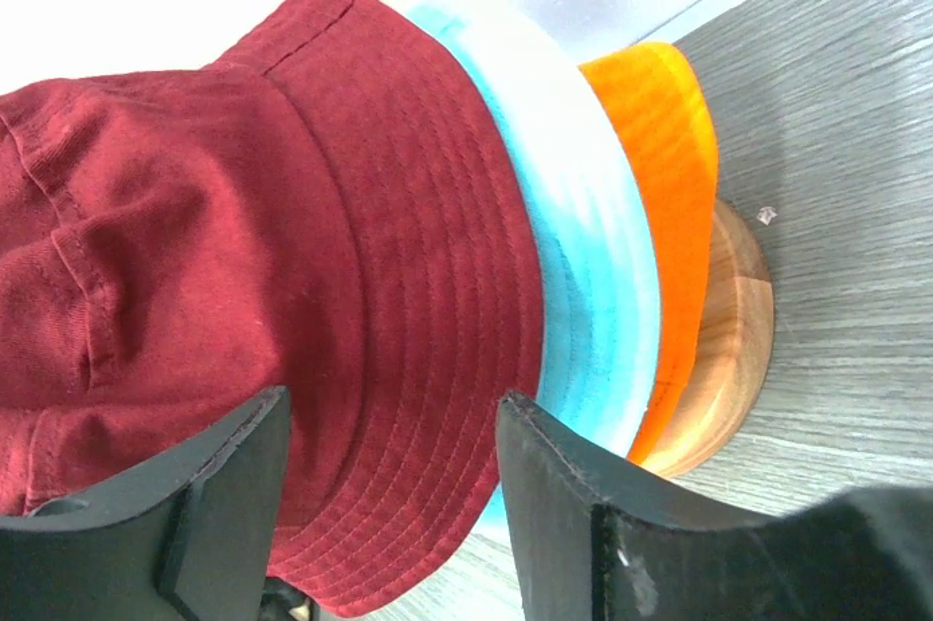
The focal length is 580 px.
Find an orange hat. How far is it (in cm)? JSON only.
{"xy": [643, 79], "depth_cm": 19.4}
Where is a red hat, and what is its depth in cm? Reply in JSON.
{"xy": [220, 231], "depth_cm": 15.8}
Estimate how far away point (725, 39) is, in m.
0.274
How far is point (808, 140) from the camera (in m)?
0.232
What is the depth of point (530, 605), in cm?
11.2
